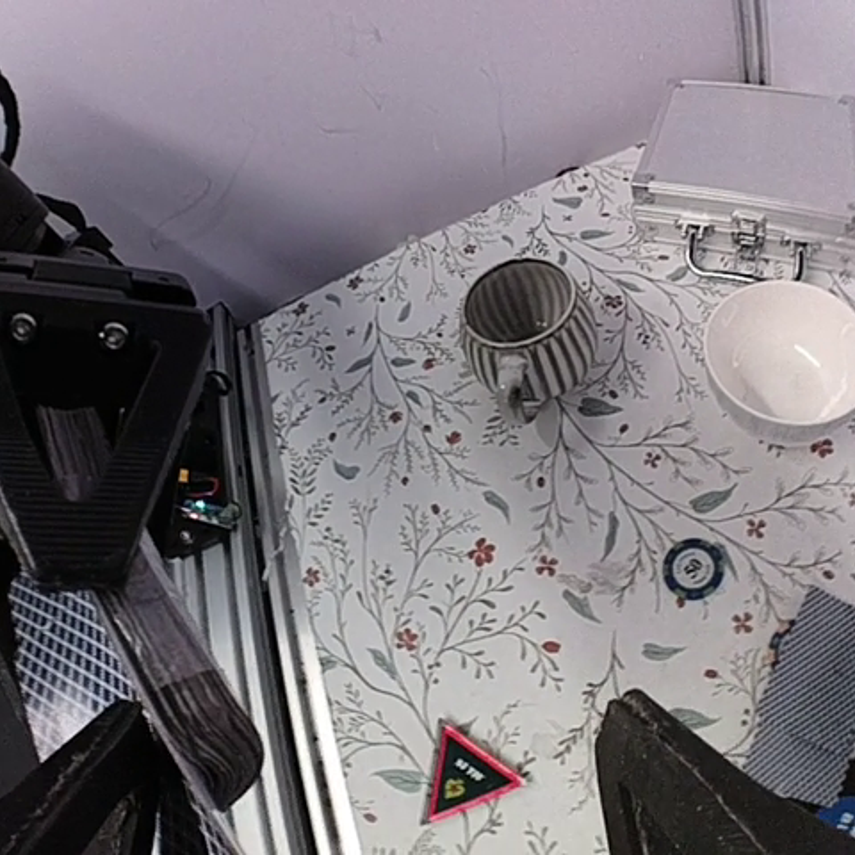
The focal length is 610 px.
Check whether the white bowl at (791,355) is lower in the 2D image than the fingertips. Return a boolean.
false
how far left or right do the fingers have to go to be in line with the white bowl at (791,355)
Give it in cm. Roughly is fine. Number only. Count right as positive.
29
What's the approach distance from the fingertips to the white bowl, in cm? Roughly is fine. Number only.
27
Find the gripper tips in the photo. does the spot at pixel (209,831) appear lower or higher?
lower
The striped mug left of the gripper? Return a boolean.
false
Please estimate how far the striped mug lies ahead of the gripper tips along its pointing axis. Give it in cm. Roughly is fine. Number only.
37
